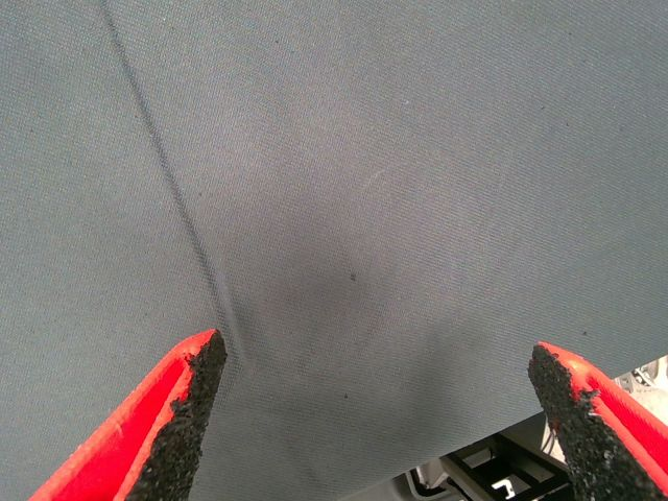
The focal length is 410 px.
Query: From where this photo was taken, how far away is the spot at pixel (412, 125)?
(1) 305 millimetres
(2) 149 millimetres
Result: (2) 149 millimetres
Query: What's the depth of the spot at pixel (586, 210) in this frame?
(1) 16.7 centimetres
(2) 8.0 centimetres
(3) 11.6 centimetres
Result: (1) 16.7 centimetres
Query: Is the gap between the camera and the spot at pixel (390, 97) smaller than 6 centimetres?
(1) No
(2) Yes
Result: (1) No
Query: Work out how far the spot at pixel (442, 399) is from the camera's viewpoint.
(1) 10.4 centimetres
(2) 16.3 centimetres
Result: (2) 16.3 centimetres
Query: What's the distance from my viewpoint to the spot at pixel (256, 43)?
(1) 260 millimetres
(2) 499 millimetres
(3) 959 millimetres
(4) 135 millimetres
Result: (4) 135 millimetres
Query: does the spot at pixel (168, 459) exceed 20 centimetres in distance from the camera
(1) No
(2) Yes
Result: (1) No
